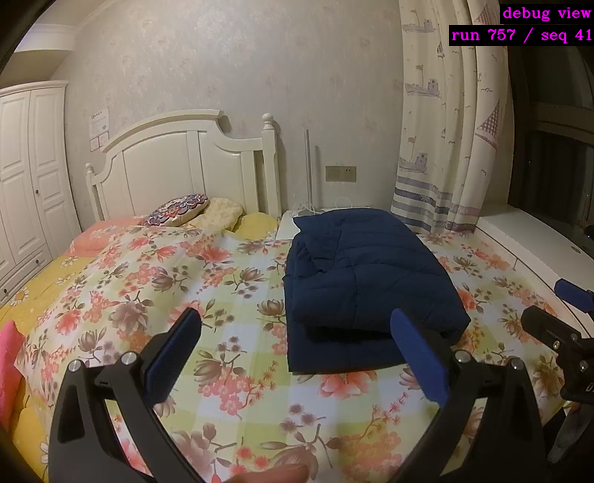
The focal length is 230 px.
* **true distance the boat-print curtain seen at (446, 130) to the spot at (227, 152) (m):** 1.070
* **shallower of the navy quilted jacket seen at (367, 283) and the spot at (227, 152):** navy quilted jacket seen at (367, 283)
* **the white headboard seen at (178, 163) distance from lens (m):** 1.182
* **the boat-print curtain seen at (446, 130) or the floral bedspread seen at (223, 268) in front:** floral bedspread
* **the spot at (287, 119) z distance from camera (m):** 1.102
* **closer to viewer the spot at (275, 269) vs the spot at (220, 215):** spot at (275, 269)
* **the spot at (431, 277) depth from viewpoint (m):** 0.271
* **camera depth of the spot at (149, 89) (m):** 0.992
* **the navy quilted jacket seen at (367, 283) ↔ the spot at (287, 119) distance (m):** 1.120
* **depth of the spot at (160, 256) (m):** 0.469
